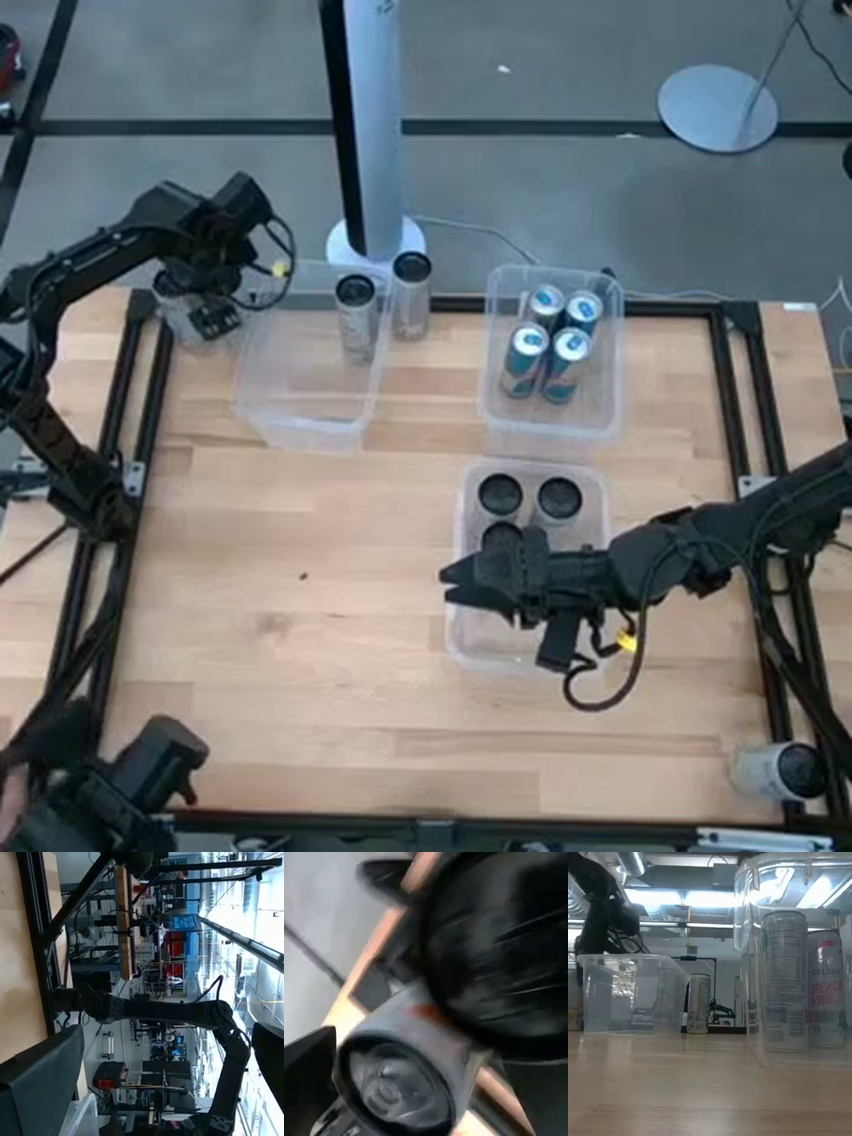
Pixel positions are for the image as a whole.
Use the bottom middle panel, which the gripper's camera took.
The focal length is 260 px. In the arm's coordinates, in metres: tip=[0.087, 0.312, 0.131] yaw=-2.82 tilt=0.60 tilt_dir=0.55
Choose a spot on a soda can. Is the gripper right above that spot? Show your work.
Soda can: pixel (395, 1081)
Spot straight below the gripper: (413, 1041)
Gap right in the image ≈ 0.005 m (as if seen from straight overhead; perspective puts the point's pixel left of the landing spot)
Gap up in the image ≈ -0.003 m
Image right, in the arm's axes = (cos(yaw), sin(yaw)) = (cos(-2.82), sin(-2.82)) = (-0.949, -0.316)
Image up, in the arm's axes = (-sin(yaw), cos(yaw)) = (0.316, -0.949)
Move = gap right × image right + gap up × image up = 0.005 × (-0.949, -0.316) + (-0.003) × (0.316, -0.949) = (-0.006, 0.001) m
Target = tip + move = (0.087, 0.312) + (-0.006, 0.001) = (0.081, 0.313) m
Distance to move = √((-0.006)² + 0.001²) = 0.006 m
Lined up (within 0.02 m)? 0.006 < 0.02, so yes
